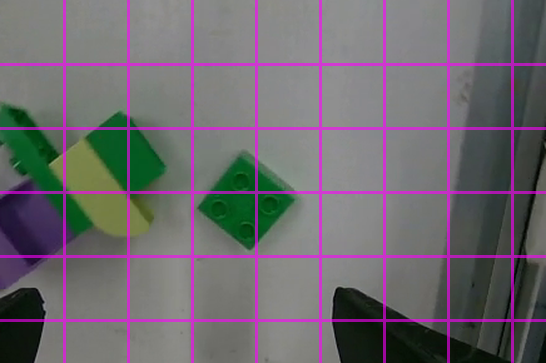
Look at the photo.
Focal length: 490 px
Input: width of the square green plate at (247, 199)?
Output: 3.2 cm
